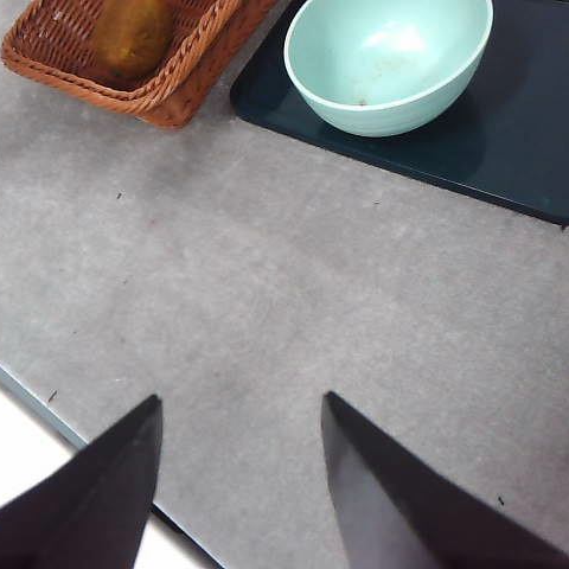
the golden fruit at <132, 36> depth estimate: 417 mm
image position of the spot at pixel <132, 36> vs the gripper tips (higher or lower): higher
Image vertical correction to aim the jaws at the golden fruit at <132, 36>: up
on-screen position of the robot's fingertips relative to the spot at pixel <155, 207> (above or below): below
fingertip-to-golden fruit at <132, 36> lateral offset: left by 83 mm
